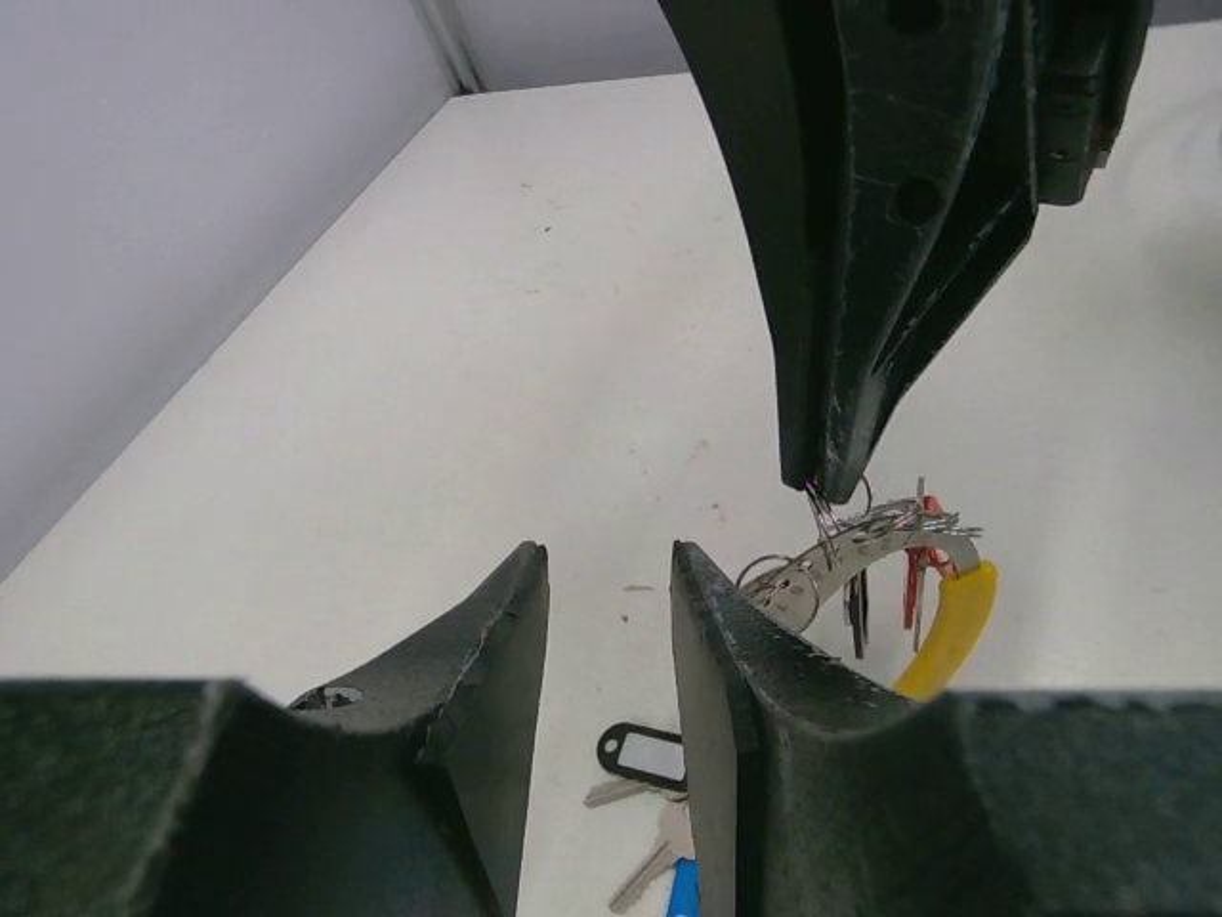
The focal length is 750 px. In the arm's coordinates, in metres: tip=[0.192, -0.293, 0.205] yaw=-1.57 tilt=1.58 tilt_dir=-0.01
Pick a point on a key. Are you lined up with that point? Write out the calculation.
Key: at (673, 845)
Going straight down, the gripper lands at: (767, 817)
Error right in the image ≈ -0.037 m
Error up in the image ≈ -0.007 m
Image right, in the arm's axes = (cos(yaw), sin(yaw)) = (cos(-1.57), sin(-1.57)) = (0.001, -1.000)
Image up, in the arm's axes = (-sin(yaw), cos(yaw)) = (1.000, 0.001)
Move = error right × image right + error up × image up = -0.037 × (0.001, -1.000) + (-0.007) × (1.000, 0.001) = (-0.007, 0.037) m
Goal = tip + move = (0.192, -0.293) + (-0.007, 0.037) = (0.185, -0.256) m
Length of the move = √((-0.007)² + 0.037²) = 0.038 m
Lined up (within 0.02 m)? 0.038 ≥ 0.02, so no
